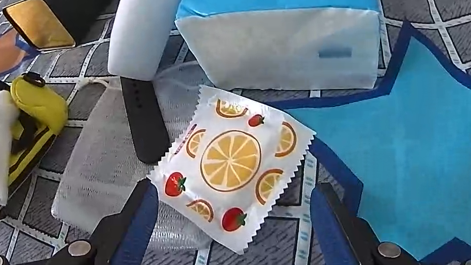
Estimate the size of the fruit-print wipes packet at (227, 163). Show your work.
Actual size ≈ 6.2 cm
Endpoints: (194, 222), (263, 104)
Apparent size = √((263 − 194)² + (222 − 104)²) = 137 px
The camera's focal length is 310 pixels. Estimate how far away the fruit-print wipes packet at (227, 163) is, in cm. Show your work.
Distance = focal length × actual size / apparent size = 310 × 6.2 / 137 = 14.0 cm
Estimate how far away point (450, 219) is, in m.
0.099
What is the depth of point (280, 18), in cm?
12.2
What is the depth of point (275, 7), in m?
0.120
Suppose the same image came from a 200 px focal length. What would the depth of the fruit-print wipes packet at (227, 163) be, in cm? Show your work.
Distance = focal length × actual size / apparent size = 200 × 6.2 / 137 = 9.1 cm
